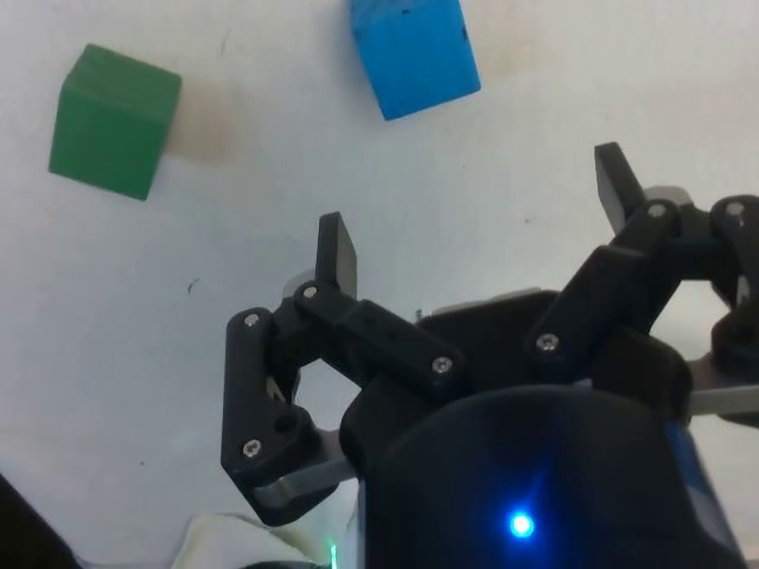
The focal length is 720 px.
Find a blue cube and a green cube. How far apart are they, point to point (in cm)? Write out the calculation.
Blue cube: pixel (416, 49), depth ≈ 32.8 cm
Green cube: pixel (116, 121), depth ≈ 34.9 cm
Difference in the image plane ≈ 14.6 cm
Depth difference = 34.9 - 32.8 = 2.1 cm
Total distance = √(difference in the image plane² + depth difference²) = √(14.6² + 2.1²) = 14.8 cm
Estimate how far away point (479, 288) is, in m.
0.494
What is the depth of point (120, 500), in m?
0.657
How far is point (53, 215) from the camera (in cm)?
44.5
